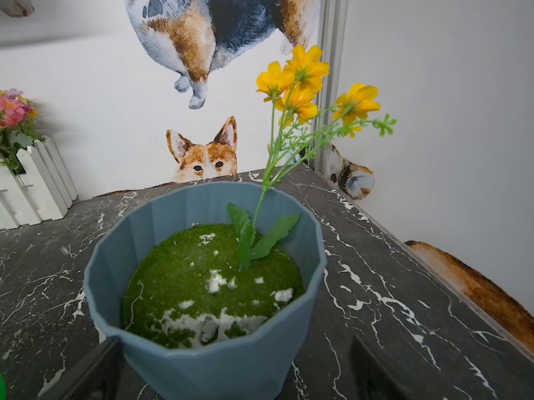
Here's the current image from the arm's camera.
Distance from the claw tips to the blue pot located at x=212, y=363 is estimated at 0.7 in.
